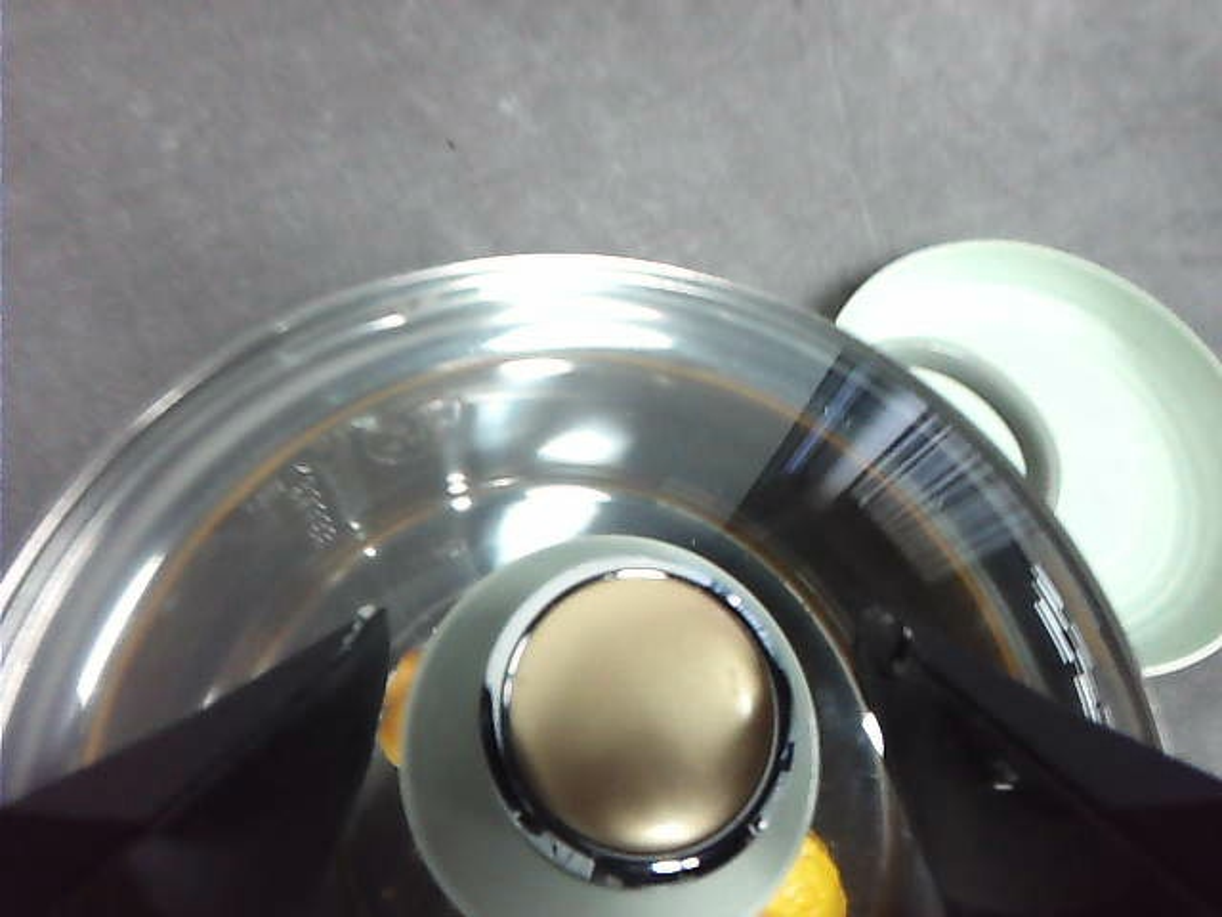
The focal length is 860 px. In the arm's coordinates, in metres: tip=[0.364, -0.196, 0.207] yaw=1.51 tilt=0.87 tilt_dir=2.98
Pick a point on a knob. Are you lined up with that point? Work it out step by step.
Knob: pixel (646, 715)
Spot straight below the gripper: (624, 634)
Error right in the image: about 0.003 m
Error up in the image: about -0.013 m
Image right, in the arm's axes = (cos(yaw), sin(yaw)) = (cos(1.51), sin(1.51)) = (0.061, 0.998)
Image up, in the arm's axes = (-sin(yaw), cos(yaw)) = (-0.998, 0.061)
Move = error right * image right + error up * image up = 0.003 * (0.061, 0.998) + (-0.013) * (-0.998, 0.061) = (0.013, 0.002) m
Goal = tip + move = (0.364, -0.196) + (0.013, 0.002) = (0.377, -0.194) m
Length of the move = sqrt(0.013^2 + 0.002^2) = 0.013 m
Lined up (within 0.02 m)? 0.013 < 0.02, so yes
